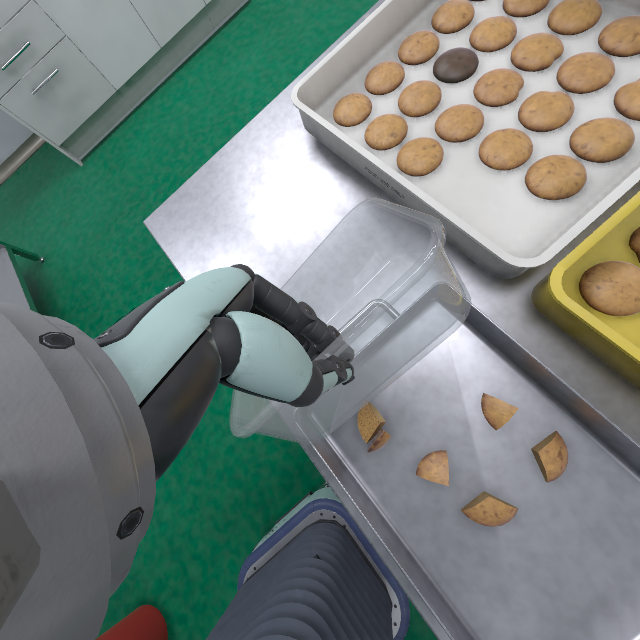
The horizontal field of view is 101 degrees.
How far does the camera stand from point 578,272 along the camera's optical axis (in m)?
0.31

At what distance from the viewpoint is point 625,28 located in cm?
35.1

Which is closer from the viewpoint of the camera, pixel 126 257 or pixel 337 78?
pixel 337 78

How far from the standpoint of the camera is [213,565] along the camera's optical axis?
1072 millimetres

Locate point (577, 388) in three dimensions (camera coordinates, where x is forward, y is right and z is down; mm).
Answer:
(291, 286, 76)

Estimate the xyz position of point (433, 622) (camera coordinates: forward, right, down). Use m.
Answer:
(0.275, 0.119, 0.318)

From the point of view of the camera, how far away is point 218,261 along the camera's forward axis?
442 mm

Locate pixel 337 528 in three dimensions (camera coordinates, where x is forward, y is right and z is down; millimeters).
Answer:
(765, 51, 610)

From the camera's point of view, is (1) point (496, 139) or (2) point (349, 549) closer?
(1) point (496, 139)

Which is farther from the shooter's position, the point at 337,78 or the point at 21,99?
the point at 21,99

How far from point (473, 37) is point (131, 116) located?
2.37 metres

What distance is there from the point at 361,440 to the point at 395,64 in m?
0.58

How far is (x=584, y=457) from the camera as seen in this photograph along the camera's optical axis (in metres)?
0.27

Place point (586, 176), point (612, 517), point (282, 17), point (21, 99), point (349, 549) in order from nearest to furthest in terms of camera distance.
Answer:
point (612, 517) → point (586, 176) → point (349, 549) → point (21, 99) → point (282, 17)

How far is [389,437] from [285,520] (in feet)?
2.70

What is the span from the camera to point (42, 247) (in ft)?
5.80

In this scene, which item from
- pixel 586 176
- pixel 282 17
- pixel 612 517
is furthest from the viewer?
pixel 282 17

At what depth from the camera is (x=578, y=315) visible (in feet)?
0.85

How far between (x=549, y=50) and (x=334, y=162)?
0.33m

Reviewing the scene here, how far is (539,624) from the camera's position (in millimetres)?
254

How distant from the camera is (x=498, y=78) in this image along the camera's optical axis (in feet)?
1.24

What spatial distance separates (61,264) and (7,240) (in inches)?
25.15

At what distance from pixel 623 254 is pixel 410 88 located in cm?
37.1
